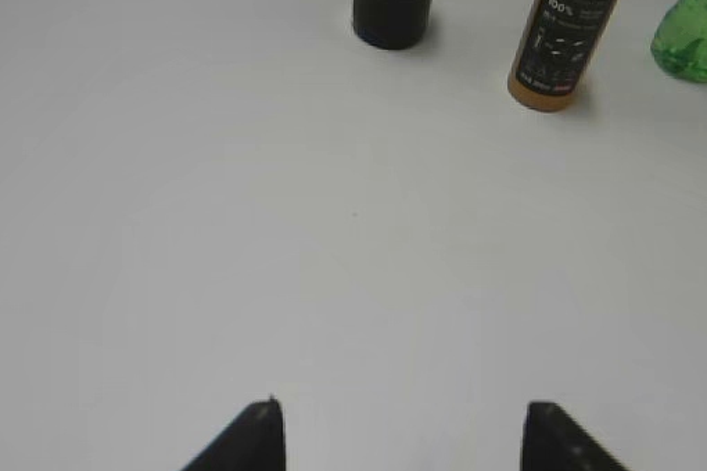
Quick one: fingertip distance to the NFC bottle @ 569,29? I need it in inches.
approximately 16.1 inches

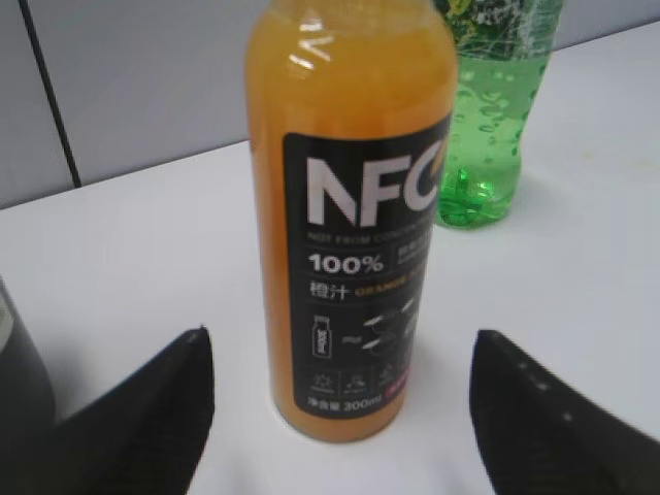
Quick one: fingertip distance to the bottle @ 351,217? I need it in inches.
approximately 1.4 inches

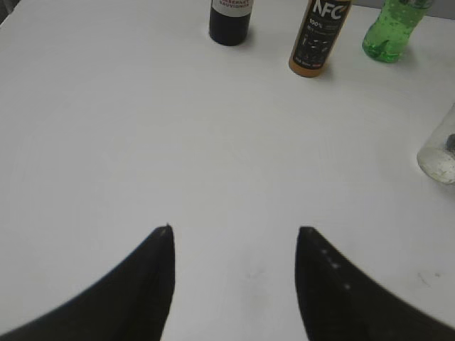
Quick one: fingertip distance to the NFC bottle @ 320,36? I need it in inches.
approximately 16.1 inches

